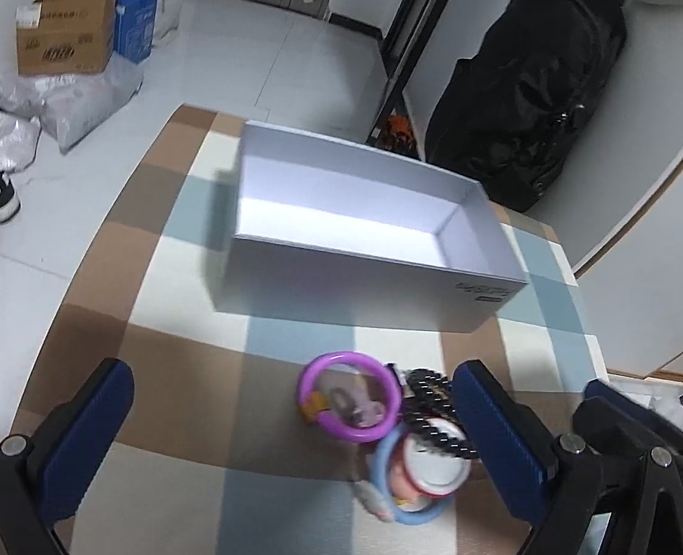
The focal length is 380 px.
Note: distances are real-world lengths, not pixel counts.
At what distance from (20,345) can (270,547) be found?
0.60 m

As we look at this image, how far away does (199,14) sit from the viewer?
149.5 centimetres

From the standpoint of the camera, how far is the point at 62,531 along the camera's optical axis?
10.0cm

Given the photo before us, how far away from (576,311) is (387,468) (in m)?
0.29

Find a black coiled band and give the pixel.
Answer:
(432, 409)

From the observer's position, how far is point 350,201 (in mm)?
272

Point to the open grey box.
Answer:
(432,265)

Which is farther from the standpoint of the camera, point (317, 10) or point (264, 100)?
point (317, 10)

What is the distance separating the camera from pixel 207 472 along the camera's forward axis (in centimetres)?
14.7

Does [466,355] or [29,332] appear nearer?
[466,355]

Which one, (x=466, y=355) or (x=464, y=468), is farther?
(x=466, y=355)

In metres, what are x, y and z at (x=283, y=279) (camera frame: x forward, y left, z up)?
(0.181, 0.028, -0.001)

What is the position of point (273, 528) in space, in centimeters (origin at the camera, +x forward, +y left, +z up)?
(14.3, 2.7, -11.5)

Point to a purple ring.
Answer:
(348, 396)

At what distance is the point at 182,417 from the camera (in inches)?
6.19

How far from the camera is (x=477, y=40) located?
2.860ft

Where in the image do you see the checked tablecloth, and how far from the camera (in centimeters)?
[194,485], 14.1 centimeters

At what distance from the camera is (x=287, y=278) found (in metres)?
0.18

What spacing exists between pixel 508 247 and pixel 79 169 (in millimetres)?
891

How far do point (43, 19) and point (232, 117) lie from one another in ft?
2.70

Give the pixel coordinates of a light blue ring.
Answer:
(405,506)

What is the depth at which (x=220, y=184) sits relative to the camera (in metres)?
0.26
